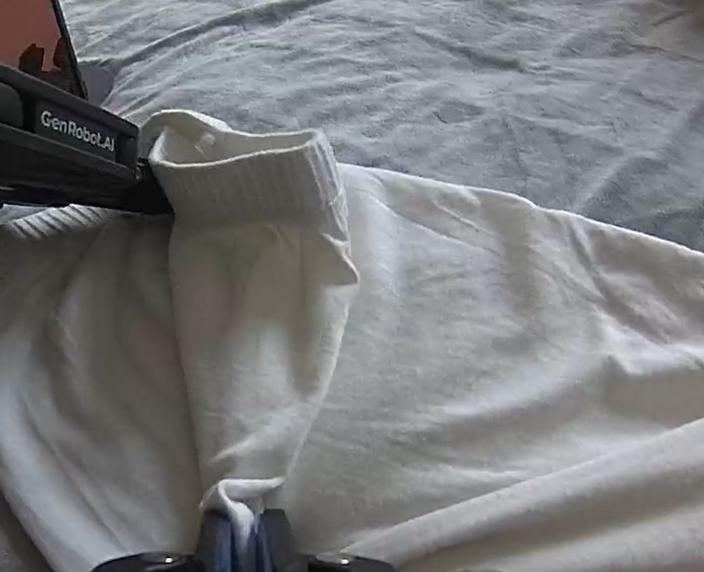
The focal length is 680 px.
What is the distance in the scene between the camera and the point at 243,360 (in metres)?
0.176

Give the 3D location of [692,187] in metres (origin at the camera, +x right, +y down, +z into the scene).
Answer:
(0.131, -0.040, 0.236)

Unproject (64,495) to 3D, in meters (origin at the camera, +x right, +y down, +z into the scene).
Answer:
(-0.075, 0.055, 0.163)

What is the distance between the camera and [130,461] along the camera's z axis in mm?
166

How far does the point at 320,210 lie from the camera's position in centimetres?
20.1

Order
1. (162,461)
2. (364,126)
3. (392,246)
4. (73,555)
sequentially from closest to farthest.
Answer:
1. (73,555)
2. (162,461)
3. (392,246)
4. (364,126)

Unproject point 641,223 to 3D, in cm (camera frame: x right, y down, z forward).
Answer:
(10.1, -2.3, 22.3)

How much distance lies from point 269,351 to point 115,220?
87 millimetres

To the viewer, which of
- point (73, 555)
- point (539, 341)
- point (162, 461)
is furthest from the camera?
point (539, 341)

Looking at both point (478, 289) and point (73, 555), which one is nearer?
point (73, 555)

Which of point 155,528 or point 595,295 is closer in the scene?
point 155,528

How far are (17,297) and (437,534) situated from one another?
6.31 inches

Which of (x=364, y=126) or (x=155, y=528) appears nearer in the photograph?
(x=155, y=528)

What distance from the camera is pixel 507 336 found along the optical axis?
0.183 meters

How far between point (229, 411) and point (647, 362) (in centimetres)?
11.1

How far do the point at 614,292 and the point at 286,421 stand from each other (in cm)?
10.7

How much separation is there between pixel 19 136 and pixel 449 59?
234 millimetres

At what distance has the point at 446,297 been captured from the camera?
0.194 metres

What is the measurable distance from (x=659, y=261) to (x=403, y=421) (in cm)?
10.1

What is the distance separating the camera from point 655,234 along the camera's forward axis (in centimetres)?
21.9

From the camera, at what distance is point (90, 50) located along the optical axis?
1.313 ft

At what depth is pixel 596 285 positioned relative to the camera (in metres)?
0.195

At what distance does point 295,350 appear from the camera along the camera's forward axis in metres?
0.177
